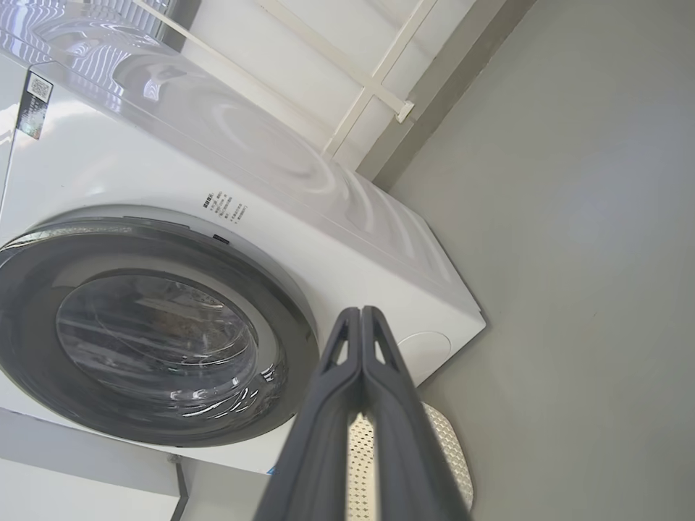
Input: Give the depth of the surface at 355,86 relative to the camera.
(1) 354 cm
(2) 105 cm
(3) 193 cm
(4) 58 cm
Output: (2)
Input: If I'm looking through this camera, how far away is the surface at 130,219?
(1) 145 cm
(2) 71 cm
(3) 35 cm
(4) 296 cm
Output: (3)
Input: How far does the surface at 70,91 lie from the point of view of this shot?
(1) 30 cm
(2) 65 cm
Output: (1)
